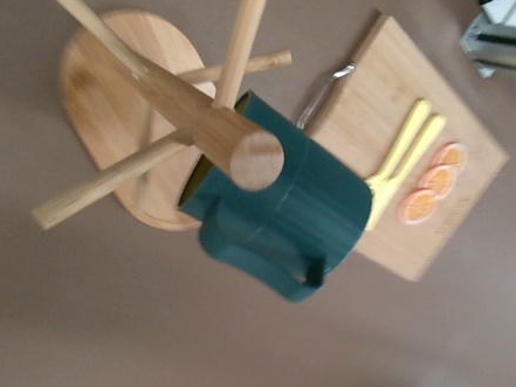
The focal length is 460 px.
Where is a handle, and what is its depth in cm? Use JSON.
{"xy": [219, 243], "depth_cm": 23.6}
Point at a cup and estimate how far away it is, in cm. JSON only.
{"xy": [287, 232], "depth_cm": 24.1}
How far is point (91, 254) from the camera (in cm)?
47.6
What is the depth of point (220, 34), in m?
0.429
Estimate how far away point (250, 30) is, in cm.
18.1
